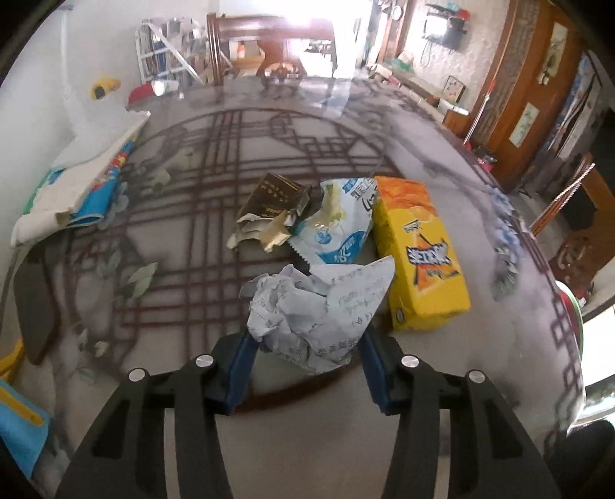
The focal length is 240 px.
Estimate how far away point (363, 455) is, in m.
0.115
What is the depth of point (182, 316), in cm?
15.8
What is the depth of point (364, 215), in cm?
17.9
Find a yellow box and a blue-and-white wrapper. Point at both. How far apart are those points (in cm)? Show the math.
Yellow box: pixel (419, 253), depth ≈ 16.1 cm
Blue-and-white wrapper: pixel (338, 227), depth ≈ 17.3 cm
Difference across the image ≈ 6.3 cm
Depth difference = 17.3 - 16.1 = 1.2 cm
Total distance = √(difference across the image² + depth difference²) = √(6.3² + 1.2²) = 6.4 cm
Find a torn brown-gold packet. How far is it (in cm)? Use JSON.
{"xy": [269, 207], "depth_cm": 19.4}
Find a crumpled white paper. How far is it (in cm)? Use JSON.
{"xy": [315, 311], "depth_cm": 9.8}
